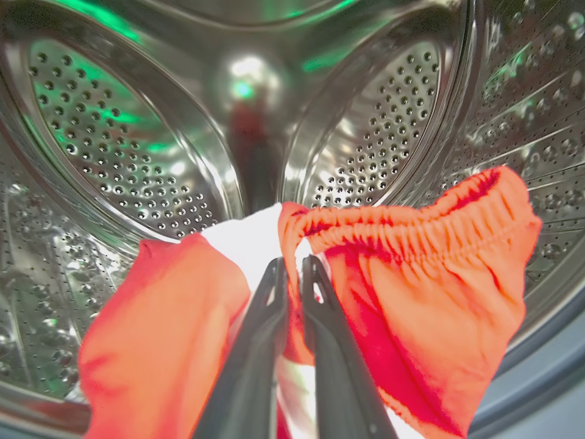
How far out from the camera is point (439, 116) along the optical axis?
30.2cm

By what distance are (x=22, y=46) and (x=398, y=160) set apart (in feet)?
1.16

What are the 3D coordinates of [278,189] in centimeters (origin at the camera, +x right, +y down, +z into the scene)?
(-1.6, -3.3, 33.1)

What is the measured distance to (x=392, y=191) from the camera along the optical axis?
1.170ft

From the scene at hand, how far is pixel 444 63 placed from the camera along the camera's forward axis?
0.27 meters

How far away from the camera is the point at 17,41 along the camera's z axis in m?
0.21

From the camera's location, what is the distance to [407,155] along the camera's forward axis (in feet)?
1.10

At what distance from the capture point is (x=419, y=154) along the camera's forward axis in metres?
0.33

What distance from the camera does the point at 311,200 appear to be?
1.148 ft

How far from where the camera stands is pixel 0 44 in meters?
0.21

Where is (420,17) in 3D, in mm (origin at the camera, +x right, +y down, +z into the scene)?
(107, -170, 239)

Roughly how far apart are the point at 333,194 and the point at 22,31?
30.7 cm
